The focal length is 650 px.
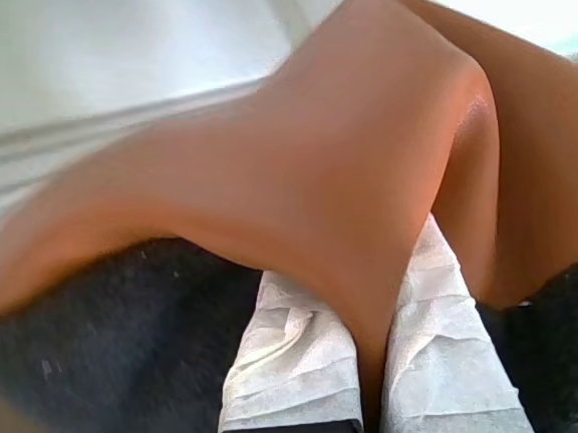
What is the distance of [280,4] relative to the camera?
1.105m

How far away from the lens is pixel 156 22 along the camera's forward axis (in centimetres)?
103.9

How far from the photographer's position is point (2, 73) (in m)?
0.897

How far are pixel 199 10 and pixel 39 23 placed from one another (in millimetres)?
258

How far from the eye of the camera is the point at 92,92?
0.942m

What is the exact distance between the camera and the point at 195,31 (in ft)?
3.493

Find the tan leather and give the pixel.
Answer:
(349, 114)

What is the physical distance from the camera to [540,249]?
0.141 m

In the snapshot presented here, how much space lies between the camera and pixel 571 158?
14.2 cm

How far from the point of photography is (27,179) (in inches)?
33.58

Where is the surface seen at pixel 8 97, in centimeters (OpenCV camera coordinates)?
(-37.7, -16.0, 88.5)

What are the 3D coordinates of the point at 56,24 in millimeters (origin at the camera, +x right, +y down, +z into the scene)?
(-338, -280, 960)
